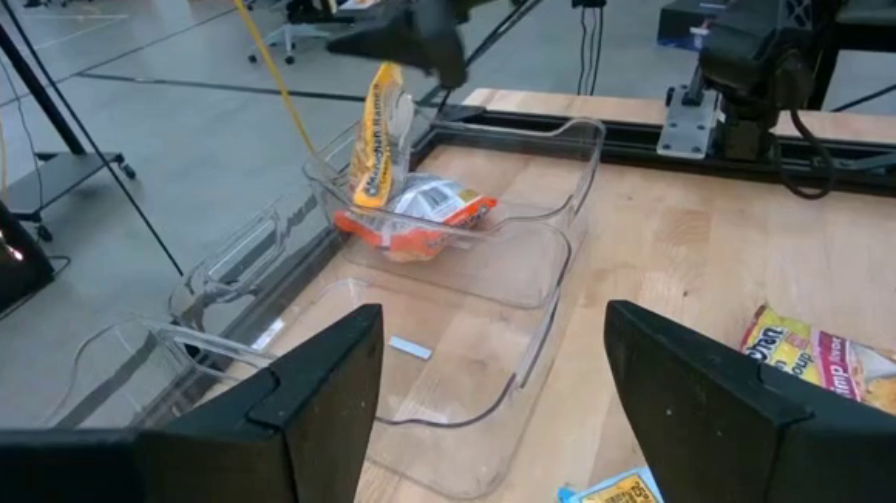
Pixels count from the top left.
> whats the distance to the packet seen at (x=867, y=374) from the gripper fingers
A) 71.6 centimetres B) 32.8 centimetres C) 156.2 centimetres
B
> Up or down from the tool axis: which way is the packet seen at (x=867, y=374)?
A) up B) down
B
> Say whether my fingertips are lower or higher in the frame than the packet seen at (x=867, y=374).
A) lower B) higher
B
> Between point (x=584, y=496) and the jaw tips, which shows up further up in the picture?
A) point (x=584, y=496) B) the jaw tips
B
